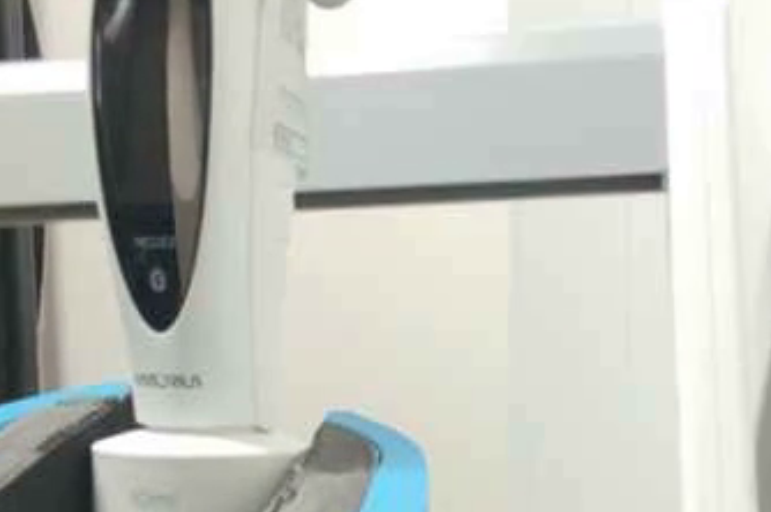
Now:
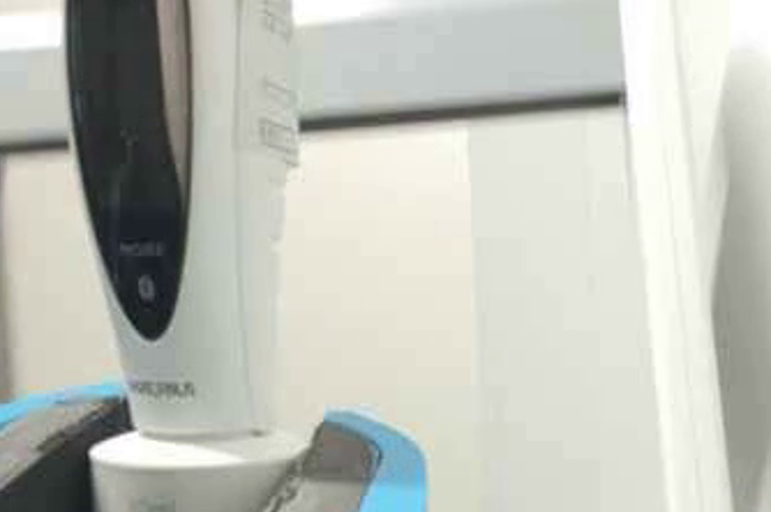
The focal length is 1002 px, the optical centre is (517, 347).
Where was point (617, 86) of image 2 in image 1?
[659, 168]
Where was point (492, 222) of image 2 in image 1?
[529, 262]
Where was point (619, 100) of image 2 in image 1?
[661, 181]
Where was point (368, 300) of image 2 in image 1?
[413, 303]
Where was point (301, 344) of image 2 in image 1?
[343, 345]
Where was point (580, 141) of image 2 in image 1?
hidden
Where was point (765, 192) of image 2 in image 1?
out of view
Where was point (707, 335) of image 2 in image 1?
[748, 478]
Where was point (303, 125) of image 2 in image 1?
[295, 195]
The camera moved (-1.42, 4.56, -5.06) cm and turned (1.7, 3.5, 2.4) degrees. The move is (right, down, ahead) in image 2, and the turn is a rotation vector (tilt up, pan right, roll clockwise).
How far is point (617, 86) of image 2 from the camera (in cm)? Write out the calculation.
Same point in image 1: (659, 168)
Lens distortion: small
Without the rotation = (659, 168) rotated by (-1.7, -3.5, -2.4) degrees = (590, 195)
Shift in y = 195 - 86 = 109 px
Pixels from centre = 195 - 347 = -152 px
Depth = (focal length * move down - pixels from centre * move ahead) / shift = (1002 * 4.56 - (-152) * (-5.06)) / 109 = (4569.12 - 769.12) / 109 = 3800 / 109 = 34.9 cm
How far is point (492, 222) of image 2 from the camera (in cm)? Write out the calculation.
Same point in image 1: (529, 262)
Lens distortion: small
Without the rotation = (529, 262) rotated by (-1.7, -3.5, -2.4) degrees = (465, 293)
Shift in y = 293 - 222 = 71 px
Pixels from centre = 293 - 347 = -54 px
Depth = (focal length * move down - pixels from centre * move ahead) / shift = (1002 * 4.56 - (-54) * (-5.06)) / 71 = (4569.12 - 273.24) / 71 = 4295.88 / 71 = 60.5 cm
